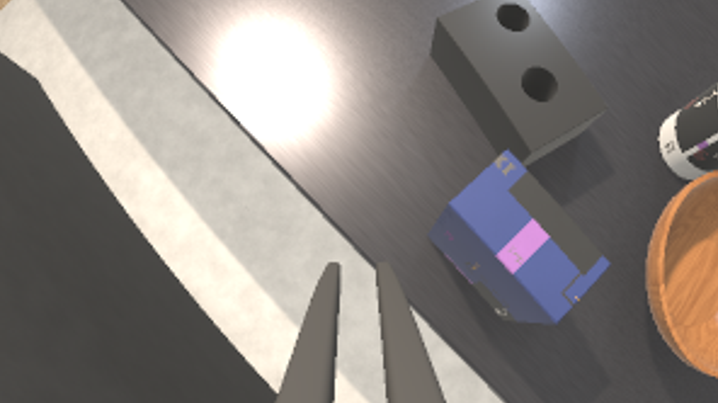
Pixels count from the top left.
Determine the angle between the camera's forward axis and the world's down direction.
13°

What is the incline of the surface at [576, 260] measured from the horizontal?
0°

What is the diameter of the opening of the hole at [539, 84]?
0.025 m

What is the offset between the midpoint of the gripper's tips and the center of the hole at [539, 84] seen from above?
0.164 m

